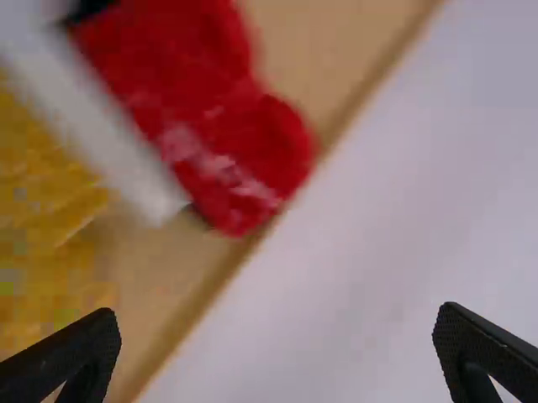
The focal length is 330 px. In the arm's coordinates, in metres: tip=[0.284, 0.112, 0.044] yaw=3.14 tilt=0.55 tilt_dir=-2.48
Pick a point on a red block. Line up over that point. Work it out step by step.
Red block: pixel (228, 143)
Going straight down, the gripper lands at: (210, 255)
Gap right in the picture ≈ 0.001 m
Gap up in the picture ≈ 0.054 m
Picture right, in the arm's axes = (cos(yaw), sin(yaw)) = (cos(3.14), sin(3.14)) = (-1.000, 0.002)
Picture up, in the arm's axes = (-sin(yaw), cos(yaw)) = (-0.002, -1.000)
Move = gap right × picture right + gap up × picture up = 0.001 × (-1.000, 0.002) + 0.054 × (-0.002, -1.000) = (-0.001, -0.054) m
Goal = tip + move = (0.284, 0.112) + (-0.001, -0.054) = (0.283, 0.058) m
Distance to move = √((-0.001)² + (-0.054)²) = 0.054 m
Lined up before the move (within 0.02 m)? 0.054 ≥ 0.02, so no
